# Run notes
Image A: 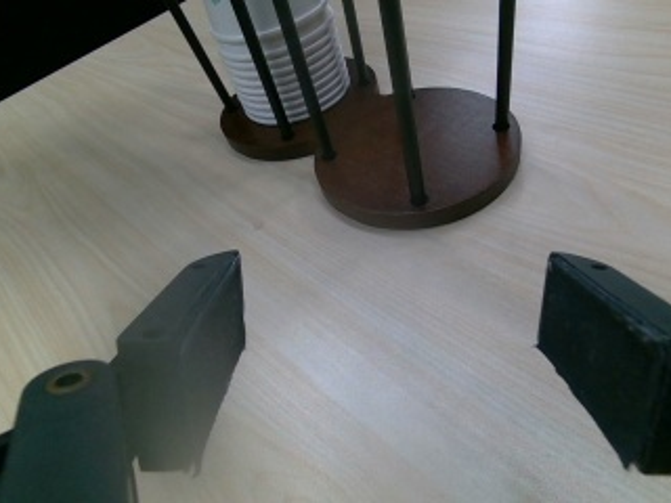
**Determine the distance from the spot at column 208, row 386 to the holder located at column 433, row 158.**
17.7cm

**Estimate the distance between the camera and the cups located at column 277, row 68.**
25.2cm

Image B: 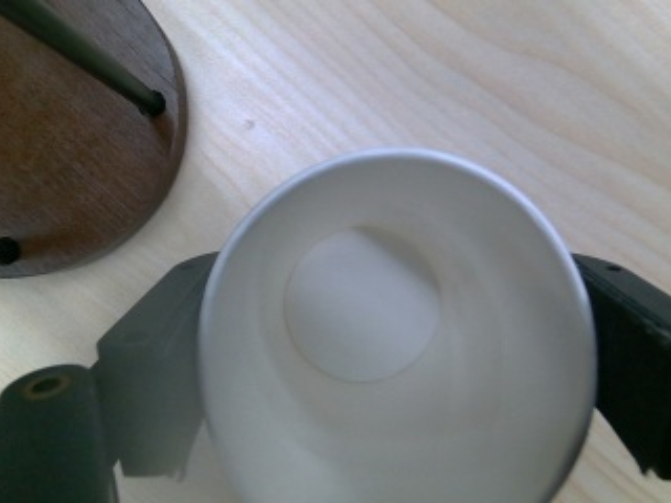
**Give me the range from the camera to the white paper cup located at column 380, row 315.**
15.8cm

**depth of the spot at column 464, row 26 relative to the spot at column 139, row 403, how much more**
9.2cm

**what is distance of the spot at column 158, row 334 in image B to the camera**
6.6cm

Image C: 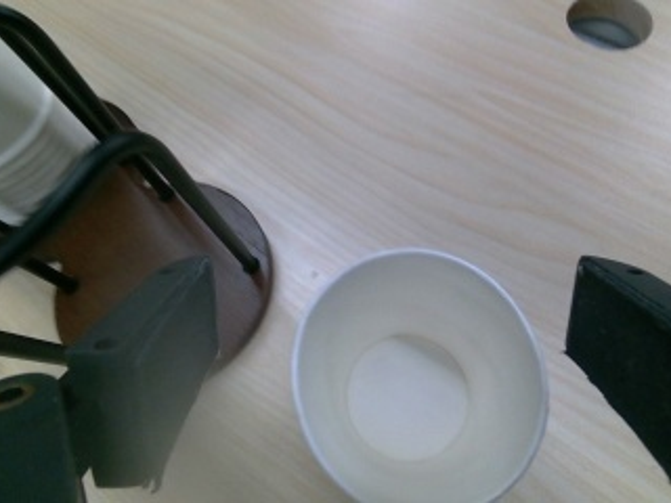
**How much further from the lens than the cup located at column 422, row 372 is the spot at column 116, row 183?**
4.7cm

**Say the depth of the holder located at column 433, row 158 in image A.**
22.6cm

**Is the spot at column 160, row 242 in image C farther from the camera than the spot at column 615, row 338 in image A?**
Yes

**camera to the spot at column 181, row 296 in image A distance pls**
8.2cm

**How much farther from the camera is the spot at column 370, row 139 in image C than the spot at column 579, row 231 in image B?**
9.4cm

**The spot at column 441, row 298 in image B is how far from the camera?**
15.7cm

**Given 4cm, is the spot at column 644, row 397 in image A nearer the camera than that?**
No

